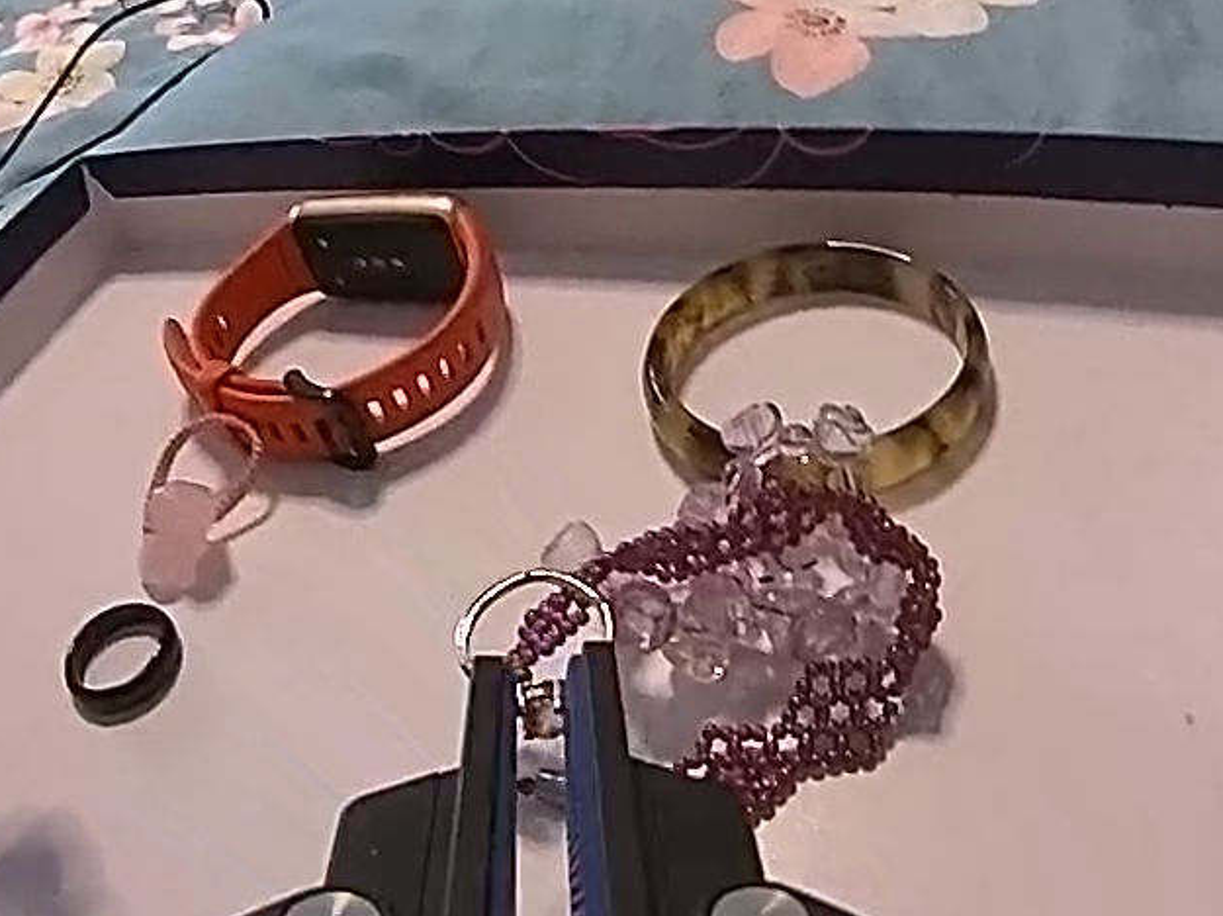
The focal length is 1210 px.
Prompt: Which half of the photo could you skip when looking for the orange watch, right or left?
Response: right

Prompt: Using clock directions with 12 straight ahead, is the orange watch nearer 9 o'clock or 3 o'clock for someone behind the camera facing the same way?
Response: 9 o'clock

